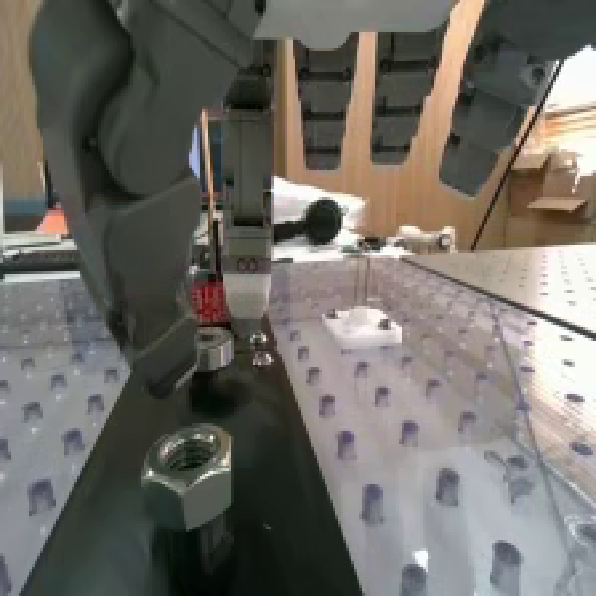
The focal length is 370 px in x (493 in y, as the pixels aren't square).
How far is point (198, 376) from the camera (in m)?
0.16
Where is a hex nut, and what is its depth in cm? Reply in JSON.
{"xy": [187, 474], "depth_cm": 7.4}
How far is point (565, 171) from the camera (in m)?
2.57
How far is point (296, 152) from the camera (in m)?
2.45
